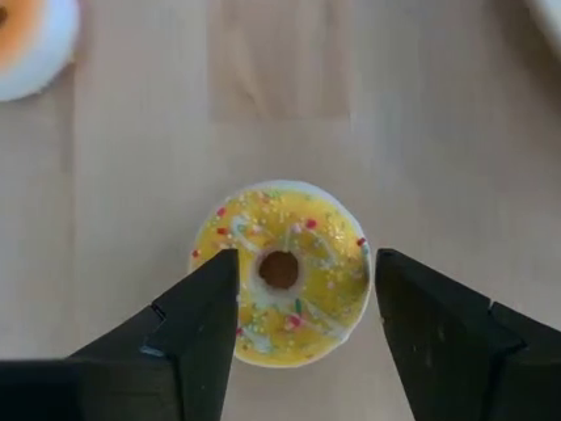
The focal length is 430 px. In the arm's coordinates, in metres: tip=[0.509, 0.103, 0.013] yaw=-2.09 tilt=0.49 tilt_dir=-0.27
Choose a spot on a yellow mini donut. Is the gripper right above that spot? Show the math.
Yellow mini donut: pixel (281, 270)
Spot straight below the gripper: (317, 275)
Offset right in the picture ≈ -0.010 m
Offset up in the picture ≈ 0.001 m
Picture right, in the arm's axes = (cos(yaw), sin(yaw)) = (cos(-2.09), sin(-2.09)) = (-0.496, -0.868)
Picture up, in the arm's axes = (-sin(yaw), cos(yaw)) = (0.868, -0.496)
Move = offset right × picture right + offset up × picture up = -0.010 × (-0.496, -0.868) + 0.001 × (0.868, -0.496) = (0.006, 0.008) m
New position = tip + move = (0.509, 0.103) + (0.006, 0.008) = (0.515, 0.111) m
Length of the move = √(0.006² + 0.008²) = 0.010 m
Lined up (within 0.02 m)? 0.010 < 0.02, so yes
